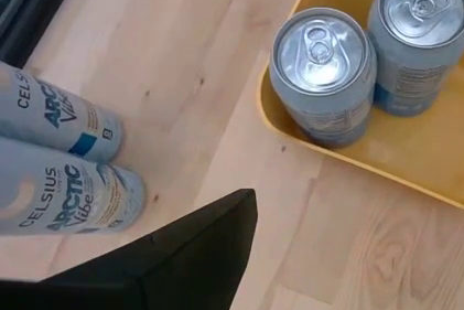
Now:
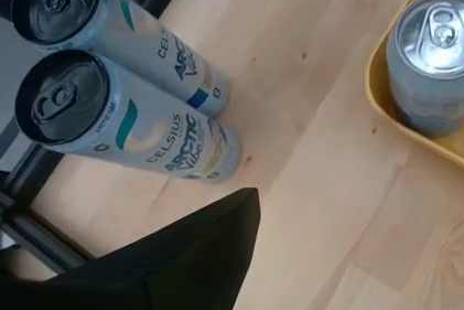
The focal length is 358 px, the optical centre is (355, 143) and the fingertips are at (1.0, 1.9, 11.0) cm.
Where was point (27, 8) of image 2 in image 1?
out of view
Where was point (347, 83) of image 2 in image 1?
[249, 104]
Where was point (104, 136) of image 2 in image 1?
out of view
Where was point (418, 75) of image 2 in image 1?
[301, 94]
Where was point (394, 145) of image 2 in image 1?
[305, 159]
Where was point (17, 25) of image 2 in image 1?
out of view
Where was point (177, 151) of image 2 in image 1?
[59, 208]
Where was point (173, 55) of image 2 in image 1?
[40, 103]
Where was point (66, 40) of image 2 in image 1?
out of view
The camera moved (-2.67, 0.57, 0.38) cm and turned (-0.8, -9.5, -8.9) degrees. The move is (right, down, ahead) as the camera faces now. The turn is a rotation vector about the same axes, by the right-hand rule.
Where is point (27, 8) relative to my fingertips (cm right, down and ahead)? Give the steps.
In image 1: out of view, so can't triangulate
Depth ≈ 20.2 cm
Right of the camera ≈ -18.8 cm
Down from the camera ≈ -7.7 cm
Offset = (right, down, depth) - fingertips = (-18.8, -7.7, 20.2) - (1.0, 1.9, 11.0) = (-19.8, -9.6, 9.2) cm
Between the fingers? no
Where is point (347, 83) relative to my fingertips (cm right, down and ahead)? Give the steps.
In image 1: (249, 104)
Lens distortion: small
With the camera's turn undone = (249, 104) rotated by (0.8, 9.5, 8.9) degrees = (318, 89)
Shift in x = 318 - 347 = -29 px
Pixels from centre = 318 - 355 = -37 px
Depth = (focal length · move right - pixels from centre · move ahead) / shift = (358 · (-2.67) - (-37) · 0.38) / (-29) = (-955.86 - (-14.06)) / (-29) = -941.8 / (-29) = 32.5 cm
Right of the camera = (x - centre x) · depth / focal length = (347 - 355) · 32.5 / 358 = -0.7 cm
Down from the camera = (y - centre y) · depth / focal length = (83 - 143) · 32.5 / 358 = -5.4 cm
Offset = (right, down, depth) - fingertips = (-0.7, -5.4, 32.5) - (1.0, 1.9, 11.0) = (-1.7, -7.3, 21.5) cm
Between the fingers? no
